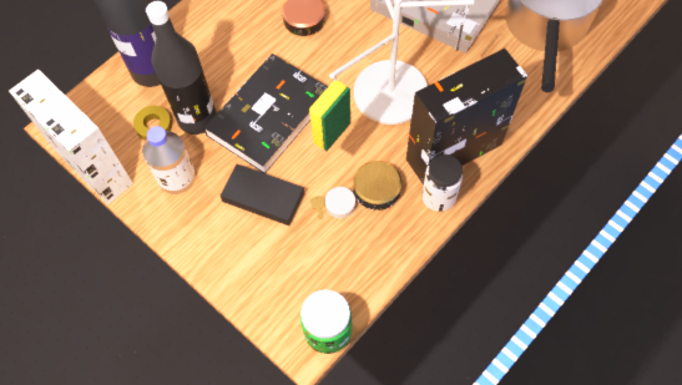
Input: Which is at a greater distance from the camera, the bottle at <180, 74> or pixel <90, 199>?
Output: pixel <90, 199>
Input: is pixel <76, 117> behind the can at <303, 14> depth-wise
(Y/N)
Output: N
Input: What's the straight distance from the can at <303, 14> over to the bottle at <180, 74>?
Output: 0.34 metres
Input: So how far is pixel <294, 30> from pixel <516, 95>?
Output: 0.48 metres
Input: Is pixel <294, 30> further back in the scene than pixel <516, 95>? (Y/N)
Output: Y
Input: What depth would a depth sensor at the camera report for pixel <276, 190>?
Output: 1.26 metres
